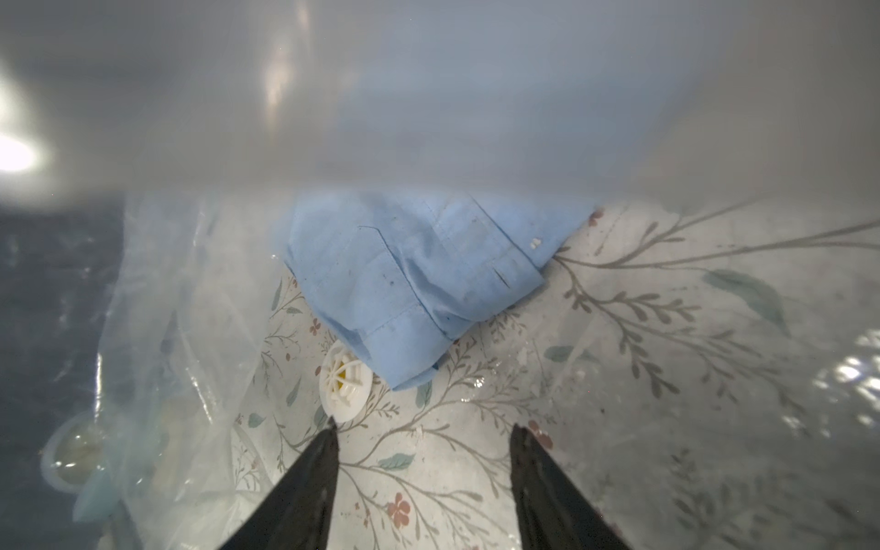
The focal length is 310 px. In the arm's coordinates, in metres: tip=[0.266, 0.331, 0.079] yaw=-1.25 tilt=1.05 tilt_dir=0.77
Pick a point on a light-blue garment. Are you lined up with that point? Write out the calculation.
Light-blue garment: pixel (408, 266)
Going straight down, the gripper lands at: (513, 438)
Gap right in the image ≈ -0.040 m
Gap up in the image ≈ 0.081 m
Image right, in the arm's axes = (cos(yaw), sin(yaw)) = (cos(-1.25), sin(-1.25)) = (0.315, -0.949)
Image up, in the arm's axes = (-sin(yaw), cos(yaw)) = (0.949, 0.315)
Move = gap right × image right + gap up × image up = -0.040 × (0.315, -0.949) + 0.081 × (0.949, 0.315) = (0.064, 0.063) m
New position = tip + move = (0.266, 0.331) + (0.064, 0.063) = (0.330, 0.394) m
Length of the move = √(0.064² + 0.063²) = 0.090 m
Lined up (within 0.02 m)? 0.090 ≥ 0.02, so no
